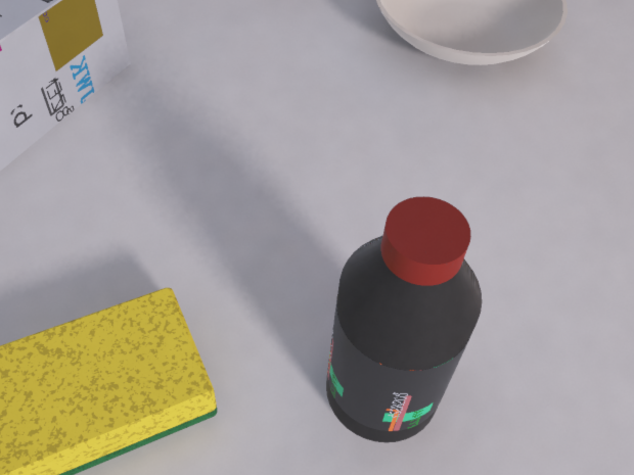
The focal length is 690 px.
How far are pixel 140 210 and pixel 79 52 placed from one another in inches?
4.43

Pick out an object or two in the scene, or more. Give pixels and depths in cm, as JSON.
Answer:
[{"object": "bottle", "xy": [402, 321], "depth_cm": 25.2}, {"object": "bowl", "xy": [476, 25], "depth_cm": 52.1}]

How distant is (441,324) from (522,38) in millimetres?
328

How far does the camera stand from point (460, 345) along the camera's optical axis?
0.868 feet

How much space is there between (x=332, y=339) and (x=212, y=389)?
6.1cm

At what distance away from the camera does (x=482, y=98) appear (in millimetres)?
478

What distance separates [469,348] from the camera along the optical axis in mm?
361

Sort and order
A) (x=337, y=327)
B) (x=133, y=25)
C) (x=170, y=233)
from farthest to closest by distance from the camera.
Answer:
(x=133, y=25), (x=170, y=233), (x=337, y=327)

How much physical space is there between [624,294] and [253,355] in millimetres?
209

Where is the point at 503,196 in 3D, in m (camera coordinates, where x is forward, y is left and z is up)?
(0.425, -0.115, 0.025)

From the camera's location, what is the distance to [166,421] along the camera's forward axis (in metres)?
0.313

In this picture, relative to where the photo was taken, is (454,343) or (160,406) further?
(160,406)

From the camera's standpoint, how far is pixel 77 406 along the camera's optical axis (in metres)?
0.306

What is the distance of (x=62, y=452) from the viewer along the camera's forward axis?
29.4 centimetres

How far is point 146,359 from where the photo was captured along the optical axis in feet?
1.054

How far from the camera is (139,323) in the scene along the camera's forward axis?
1.091ft

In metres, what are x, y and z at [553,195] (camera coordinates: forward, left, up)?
(0.428, -0.146, 0.026)

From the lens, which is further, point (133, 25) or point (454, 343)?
point (133, 25)
